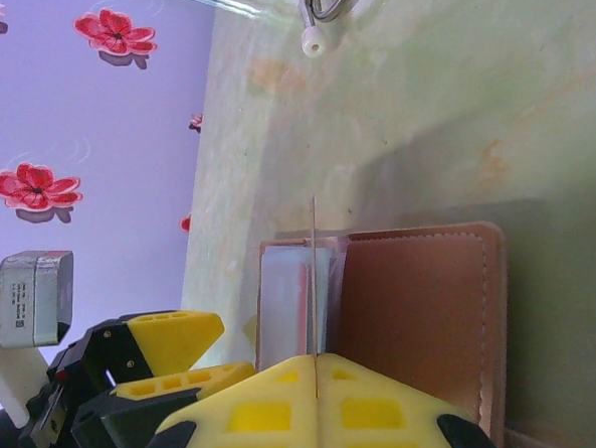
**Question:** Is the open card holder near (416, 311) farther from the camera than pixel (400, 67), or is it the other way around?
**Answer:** pixel (400, 67)

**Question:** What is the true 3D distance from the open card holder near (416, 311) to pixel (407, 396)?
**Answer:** roughly 2.9 cm

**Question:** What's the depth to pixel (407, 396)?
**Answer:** roughly 7.0 cm

